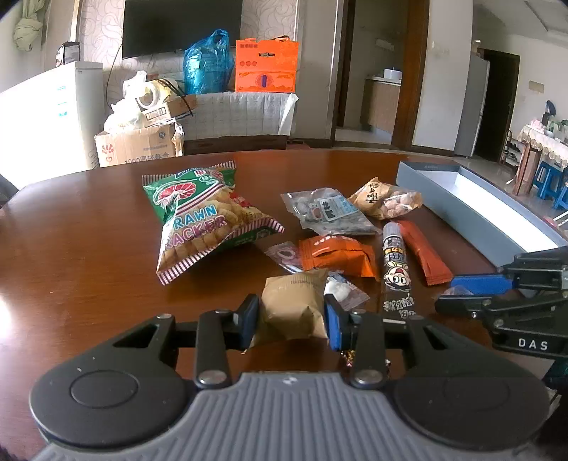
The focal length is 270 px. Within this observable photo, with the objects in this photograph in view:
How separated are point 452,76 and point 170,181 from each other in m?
3.33

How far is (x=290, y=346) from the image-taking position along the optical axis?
165mm

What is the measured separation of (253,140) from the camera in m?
1.74

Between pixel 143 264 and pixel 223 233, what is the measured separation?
8.8 centimetres

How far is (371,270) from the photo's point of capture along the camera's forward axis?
0.21 meters

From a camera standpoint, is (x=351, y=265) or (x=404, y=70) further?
(x=404, y=70)

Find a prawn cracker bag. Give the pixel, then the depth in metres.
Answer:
(202, 220), 0.204 metres

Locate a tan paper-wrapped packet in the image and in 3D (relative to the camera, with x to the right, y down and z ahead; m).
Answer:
[293, 306], at (0.002, 0.036, 0.128)

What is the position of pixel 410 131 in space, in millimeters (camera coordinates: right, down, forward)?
(1315, -1128, 2509)

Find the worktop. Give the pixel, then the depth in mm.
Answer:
(88, 248), 228 mm

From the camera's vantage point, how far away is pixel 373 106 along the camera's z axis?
124.33 inches

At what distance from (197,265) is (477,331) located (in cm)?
25.1

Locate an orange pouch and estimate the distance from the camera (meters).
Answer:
(337, 253), 0.214 meters

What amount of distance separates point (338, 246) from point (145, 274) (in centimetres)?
17.2

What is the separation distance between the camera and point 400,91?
244.1cm

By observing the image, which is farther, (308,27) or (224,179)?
(308,27)

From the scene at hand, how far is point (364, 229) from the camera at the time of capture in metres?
0.27

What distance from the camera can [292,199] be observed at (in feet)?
0.90

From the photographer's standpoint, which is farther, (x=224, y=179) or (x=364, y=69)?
(x=364, y=69)

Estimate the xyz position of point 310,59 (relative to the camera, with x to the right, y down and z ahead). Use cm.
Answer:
(17.0, -145.4, 182.7)

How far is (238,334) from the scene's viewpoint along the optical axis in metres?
0.09
